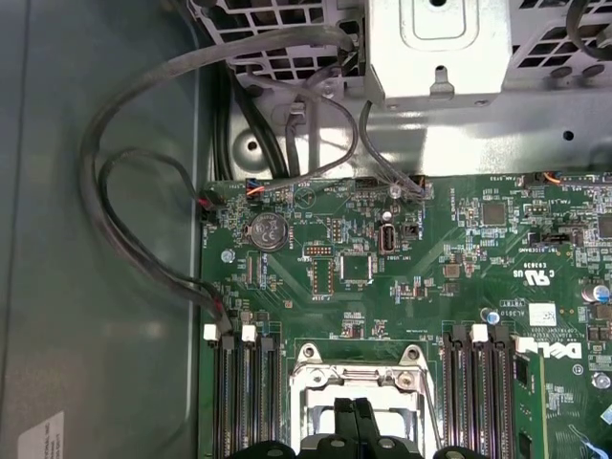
Query: Checking: how far is the point at 534,190 from my camera right now?
Result: around 20.2 centimetres
Query: am i right that the point at 18,355 is further from camera than the cpu cover at 360,375
True or false?
Result: false
Query: Would you say the point at 383,409 sits under 37 centimetres away from the camera? True or false?
Result: true
Query: Which is farther from the spot the photo was taken from, the point at 283,182 or the point at 56,172?
Result: the point at 283,182
